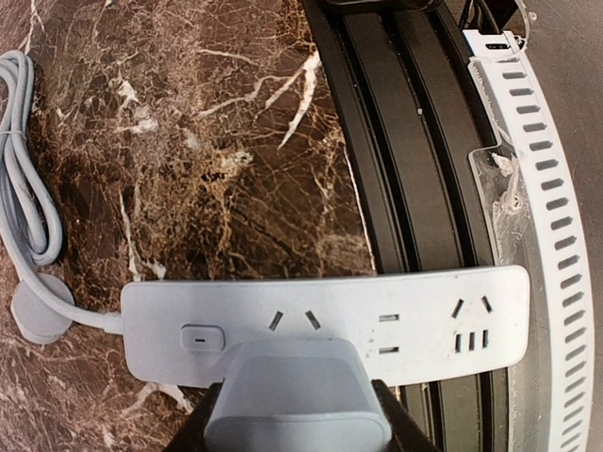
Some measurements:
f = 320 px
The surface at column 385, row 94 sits 14.8 centimetres from the camera.
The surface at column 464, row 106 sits 14.4 centimetres from the camera.
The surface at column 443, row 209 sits 14.1 centimetres from the camera.
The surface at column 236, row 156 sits 15.1 centimetres from the camera.
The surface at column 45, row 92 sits 16.6 centimetres from the camera.
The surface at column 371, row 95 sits 14.9 centimetres from the camera.
